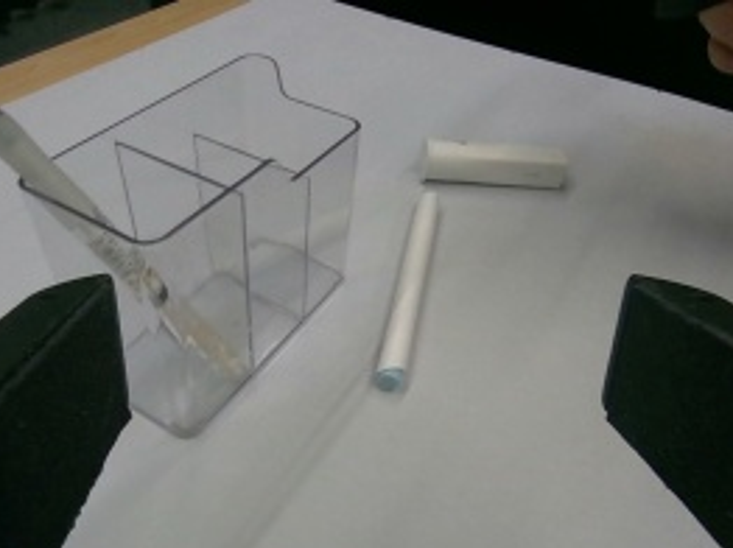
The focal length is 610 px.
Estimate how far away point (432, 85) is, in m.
0.484
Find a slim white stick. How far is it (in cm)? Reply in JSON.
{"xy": [421, 236], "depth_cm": 33.1}
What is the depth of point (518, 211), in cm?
36.9
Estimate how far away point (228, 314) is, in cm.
23.0
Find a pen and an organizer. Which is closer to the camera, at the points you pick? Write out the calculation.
Pen: at (4, 135), depth ≈ 18.4 cm
Organizer: at (208, 155), depth ≈ 26.0 cm
Depths: 18.4 < 26.0
Closer: pen
